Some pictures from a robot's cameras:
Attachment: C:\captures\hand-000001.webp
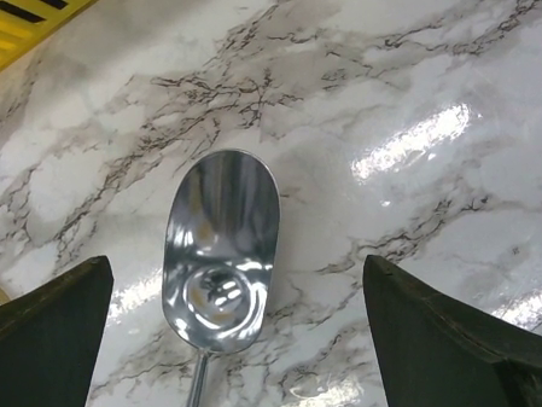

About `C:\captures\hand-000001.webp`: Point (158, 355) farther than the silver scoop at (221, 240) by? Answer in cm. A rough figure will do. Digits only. 6
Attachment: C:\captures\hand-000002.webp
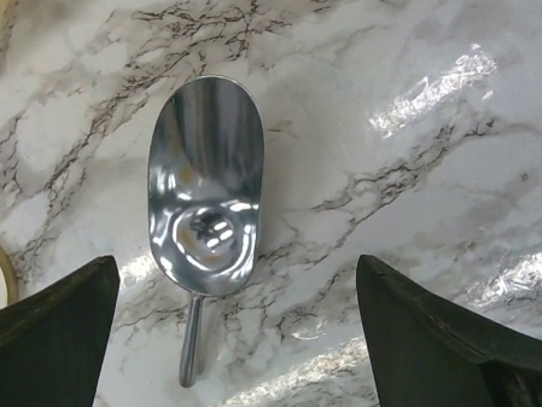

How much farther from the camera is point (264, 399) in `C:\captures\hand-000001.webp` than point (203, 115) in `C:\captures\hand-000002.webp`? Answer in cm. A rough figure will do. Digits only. 7
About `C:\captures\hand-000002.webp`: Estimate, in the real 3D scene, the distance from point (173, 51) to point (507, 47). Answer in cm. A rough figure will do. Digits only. 18
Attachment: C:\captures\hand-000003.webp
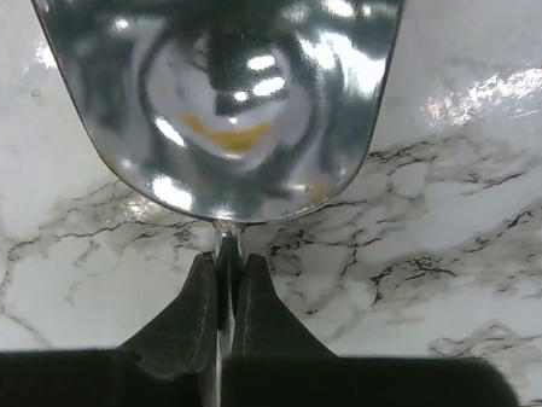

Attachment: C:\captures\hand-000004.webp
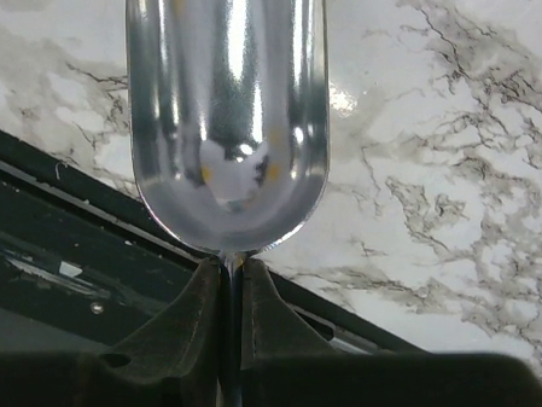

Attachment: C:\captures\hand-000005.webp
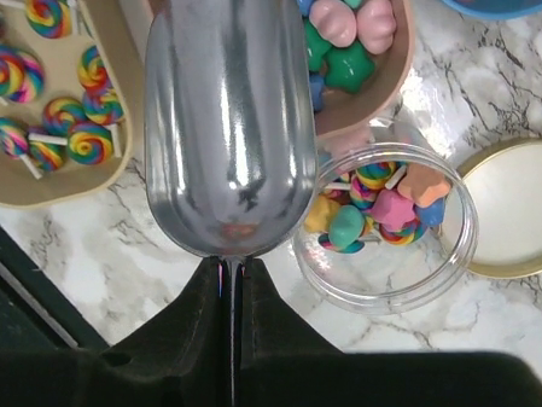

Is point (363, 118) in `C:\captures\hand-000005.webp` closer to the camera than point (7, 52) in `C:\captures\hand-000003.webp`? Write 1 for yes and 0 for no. 0
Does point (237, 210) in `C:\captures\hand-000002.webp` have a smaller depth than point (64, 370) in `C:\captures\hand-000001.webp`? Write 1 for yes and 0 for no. 0
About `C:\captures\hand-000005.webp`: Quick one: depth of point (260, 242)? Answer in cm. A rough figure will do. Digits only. 13
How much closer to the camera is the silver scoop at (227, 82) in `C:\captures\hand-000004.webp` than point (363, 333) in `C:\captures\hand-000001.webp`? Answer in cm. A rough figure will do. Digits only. 15
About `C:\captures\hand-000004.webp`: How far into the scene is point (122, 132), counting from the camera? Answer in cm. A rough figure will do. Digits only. 28
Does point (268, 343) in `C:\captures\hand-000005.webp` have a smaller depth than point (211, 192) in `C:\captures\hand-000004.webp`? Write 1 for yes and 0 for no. 1
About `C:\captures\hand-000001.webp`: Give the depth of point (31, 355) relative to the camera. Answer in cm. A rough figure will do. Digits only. 9
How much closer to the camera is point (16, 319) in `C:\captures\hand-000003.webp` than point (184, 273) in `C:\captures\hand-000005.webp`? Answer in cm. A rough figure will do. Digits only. 12
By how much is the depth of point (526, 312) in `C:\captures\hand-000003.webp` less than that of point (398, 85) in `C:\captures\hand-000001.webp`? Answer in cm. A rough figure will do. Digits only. 13
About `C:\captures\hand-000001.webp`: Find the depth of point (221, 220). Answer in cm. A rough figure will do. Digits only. 24
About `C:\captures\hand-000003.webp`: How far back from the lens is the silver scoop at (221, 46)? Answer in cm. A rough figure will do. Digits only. 11
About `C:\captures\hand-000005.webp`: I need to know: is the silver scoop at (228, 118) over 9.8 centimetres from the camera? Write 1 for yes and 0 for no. 1
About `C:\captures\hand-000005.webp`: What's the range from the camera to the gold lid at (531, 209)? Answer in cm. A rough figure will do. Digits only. 27
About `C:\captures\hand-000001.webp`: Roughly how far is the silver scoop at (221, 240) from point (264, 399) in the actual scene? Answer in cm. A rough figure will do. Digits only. 11
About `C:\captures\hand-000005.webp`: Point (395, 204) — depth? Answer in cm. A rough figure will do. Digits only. 24
